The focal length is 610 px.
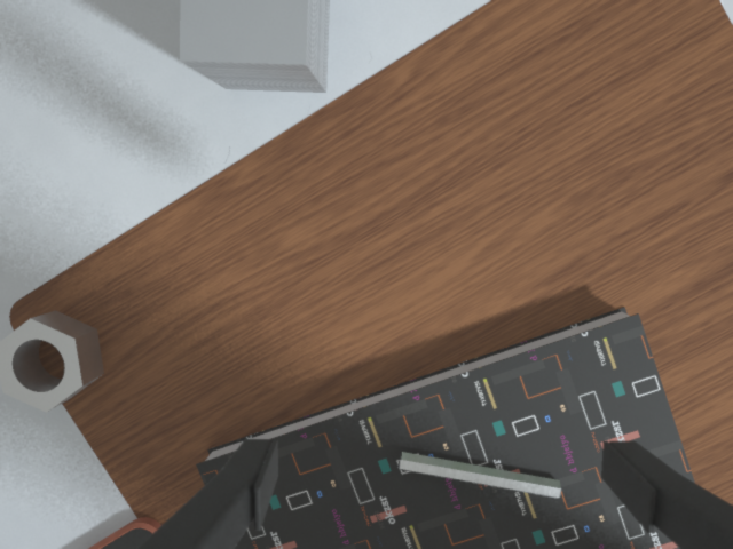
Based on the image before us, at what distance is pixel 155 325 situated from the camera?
0.29m

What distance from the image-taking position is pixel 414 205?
278 mm

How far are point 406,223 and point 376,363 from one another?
68 mm

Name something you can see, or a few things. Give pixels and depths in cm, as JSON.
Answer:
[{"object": "book", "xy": [481, 423], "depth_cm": 27.1}, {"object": "nut", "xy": [29, 367], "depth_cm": 29.0}]

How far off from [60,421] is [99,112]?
0.501ft

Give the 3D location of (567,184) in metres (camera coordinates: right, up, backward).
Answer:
(0.090, 0.040, -0.273)

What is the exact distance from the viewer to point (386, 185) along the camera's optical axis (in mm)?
278

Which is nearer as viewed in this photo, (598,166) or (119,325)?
(598,166)

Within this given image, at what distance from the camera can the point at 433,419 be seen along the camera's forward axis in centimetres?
27.2

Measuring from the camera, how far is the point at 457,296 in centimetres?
28.2

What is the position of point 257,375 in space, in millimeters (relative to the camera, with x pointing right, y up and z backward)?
(-53, -49, -293)

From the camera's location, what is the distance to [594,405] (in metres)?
0.27

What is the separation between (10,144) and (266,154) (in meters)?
0.12

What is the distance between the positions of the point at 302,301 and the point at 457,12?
147mm

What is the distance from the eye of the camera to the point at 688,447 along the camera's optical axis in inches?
11.18

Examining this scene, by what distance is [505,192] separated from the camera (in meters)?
0.28

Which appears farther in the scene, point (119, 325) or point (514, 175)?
point (119, 325)
